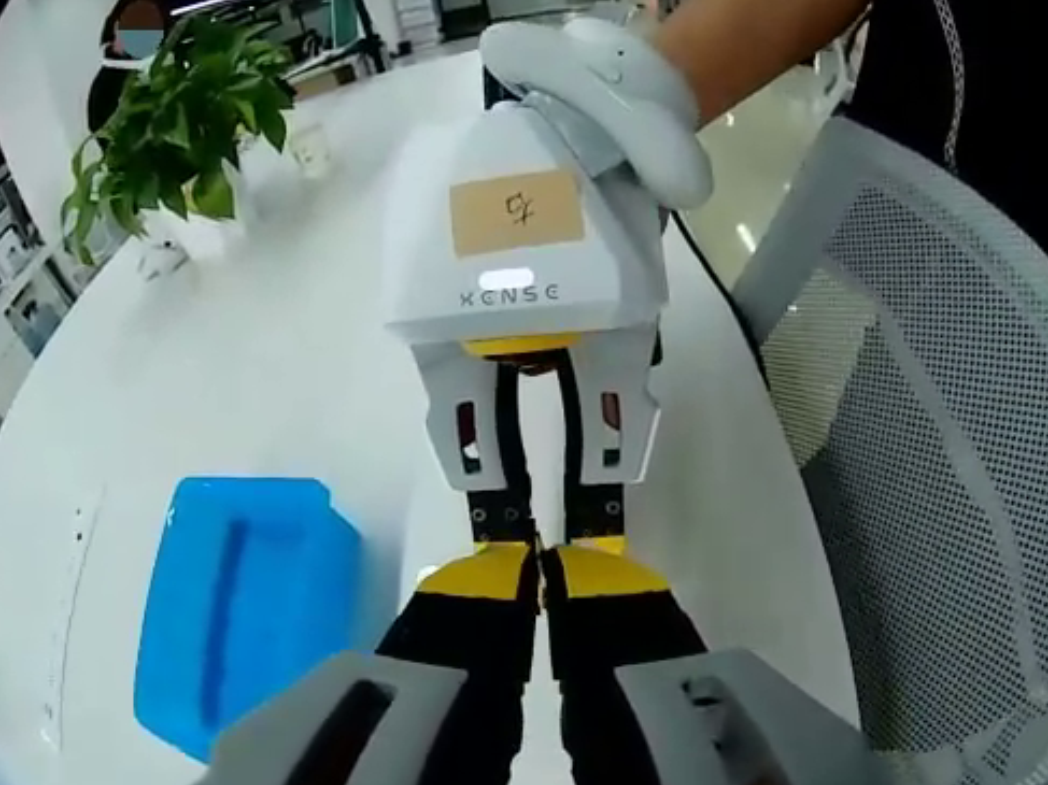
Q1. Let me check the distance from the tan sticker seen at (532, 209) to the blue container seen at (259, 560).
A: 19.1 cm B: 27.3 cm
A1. B

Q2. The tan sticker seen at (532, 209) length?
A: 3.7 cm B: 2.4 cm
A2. B

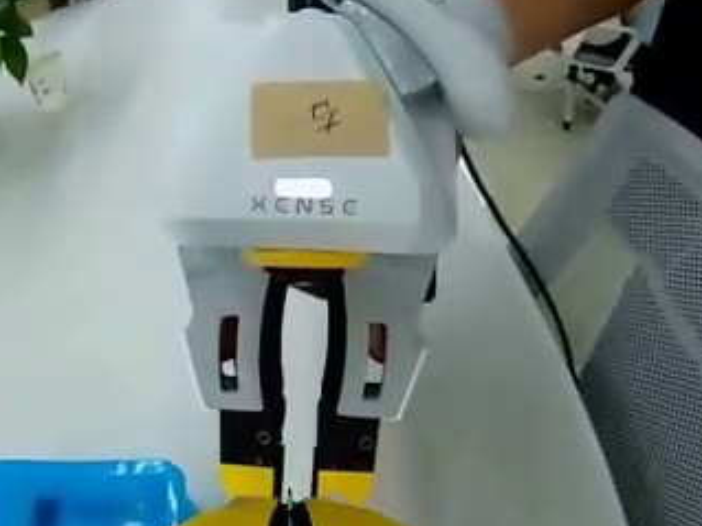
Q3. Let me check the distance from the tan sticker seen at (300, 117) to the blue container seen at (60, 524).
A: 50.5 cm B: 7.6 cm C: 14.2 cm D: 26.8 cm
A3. D

